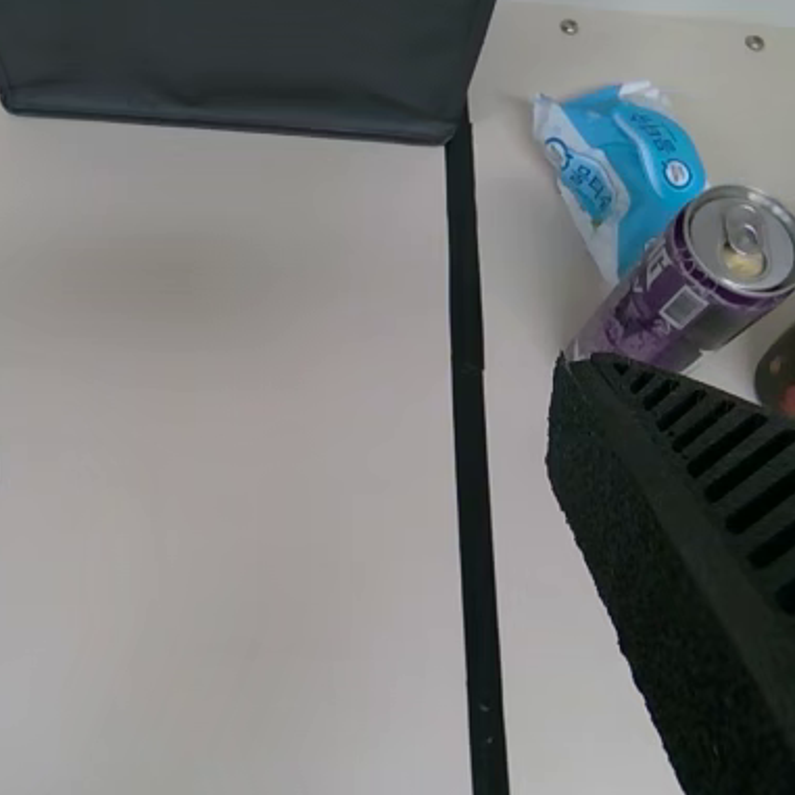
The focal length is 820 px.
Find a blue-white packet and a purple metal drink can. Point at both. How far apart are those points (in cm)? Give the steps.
Blue-white packet: at (627, 161), depth ≈ 47.0 cm
Purple metal drink can: at (729, 259), depth ≈ 33.9 cm
Offset in the image plane ≈ 6.7 cm
Depth offset = 47.0 - 33.9 = 13.1 cm
Total distance = sqrt(offset in the image plane^2 + depth offset^2) = sqrt(6.7^2 + 13.1^2) = 14.7 cm
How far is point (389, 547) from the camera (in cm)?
42.7
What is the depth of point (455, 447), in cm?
45.3
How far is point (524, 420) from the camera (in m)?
0.46
